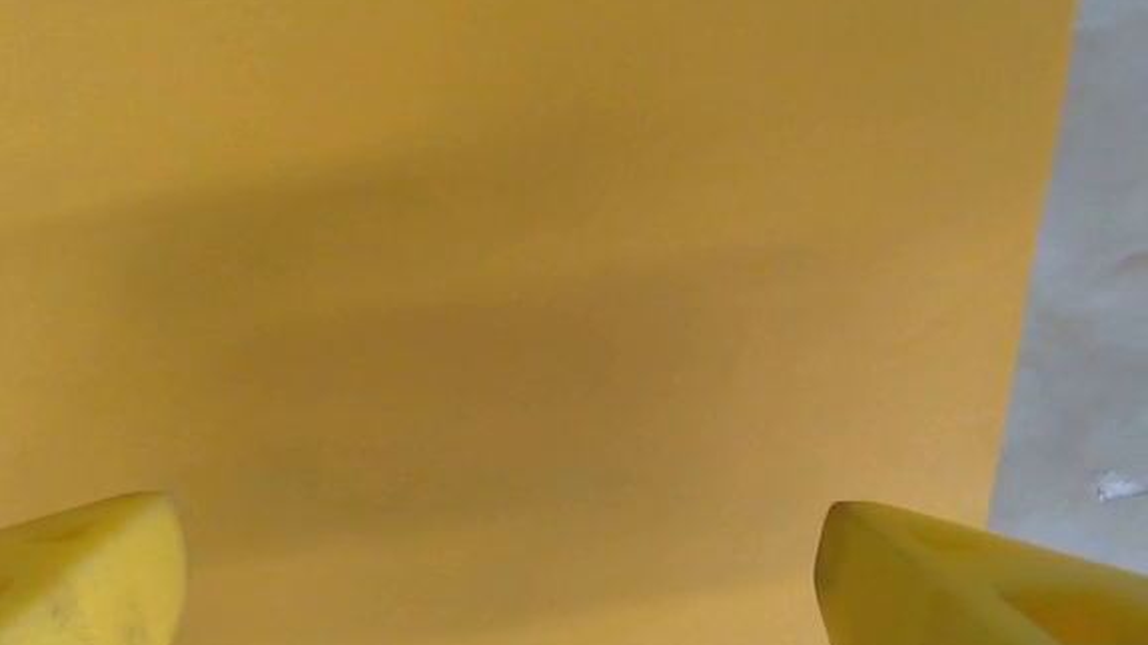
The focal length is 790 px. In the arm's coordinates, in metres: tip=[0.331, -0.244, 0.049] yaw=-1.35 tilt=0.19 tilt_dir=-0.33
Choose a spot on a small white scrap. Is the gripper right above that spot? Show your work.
Small white scrap: pixel (1115, 484)
Spot straight below the gripper: (481, 398)
Offset right in the picture ≈ 0.114 m
Offset up in the picture ≈ -0.021 m
Picture right, in the arm's axes = (cos(yaw), sin(yaw)) = (cos(-1.35), sin(-1.35)) = (0.219, -0.976)
Picture up, in the arm's axes = (-sin(yaw), cos(yaw)) = (0.976, 0.219)
Move = offset right × picture right + offset up × picture up = 0.114 × (0.219, -0.976) + (-0.021) × (0.976, 0.219) = (0.004, -0.116) m
New position = tip + move = (0.331, -0.244) + (0.004, -0.116) = (0.335, -0.360) m
Length of the move = √(0.004² + (-0.116)²) = 0.116 m
Lined up (within 0.02 m)? 0.116 ≥ 0.02, so no
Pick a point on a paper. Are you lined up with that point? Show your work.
Paper: pixel (506, 194)
Spot straight below the gripper: (481, 398)
Offset right in the picture ≈ 0.004 m
Offset up in the picture ≈ 0.034 m
Picture right, in the arm's axes = (cos(yaw), sin(yaw)) = (cos(-1.35), sin(-1.35)) = (0.219, -0.976)
Picture up, in the arm's axes = (-sin(yaw), cos(yaw)) = (0.976, 0.219)
Move = offset right × picture right + offset up × picture up = 0.004 × (0.219, -0.976) + 0.034 × (0.976, 0.219) = (0.034, 0.004) m
New position = tip + move = (0.331, -0.244) + (0.034, 0.004) = (0.365, -0.240) m
Length of the move = √(0.034² + 0.004²) = 0.034 m
Lined up (within 0.02 m)? 0.034 ≥ 0.02, so no
